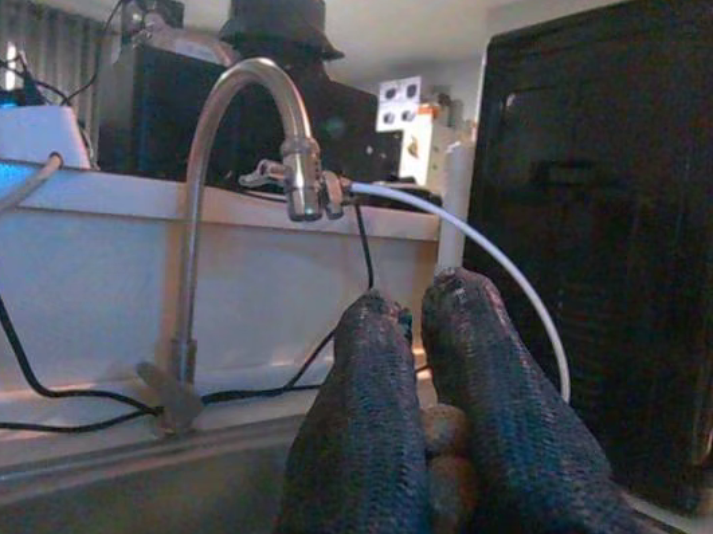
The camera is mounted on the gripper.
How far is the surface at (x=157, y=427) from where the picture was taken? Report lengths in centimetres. About 51.1 cm.
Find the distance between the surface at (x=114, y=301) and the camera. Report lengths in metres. It's 0.497 m away.
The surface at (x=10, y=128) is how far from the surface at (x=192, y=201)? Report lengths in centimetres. ~14.2 cm
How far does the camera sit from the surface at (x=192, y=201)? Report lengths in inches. It's about 19.0 in away.
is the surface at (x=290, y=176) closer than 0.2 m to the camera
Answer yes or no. No
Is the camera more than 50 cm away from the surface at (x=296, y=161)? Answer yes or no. No
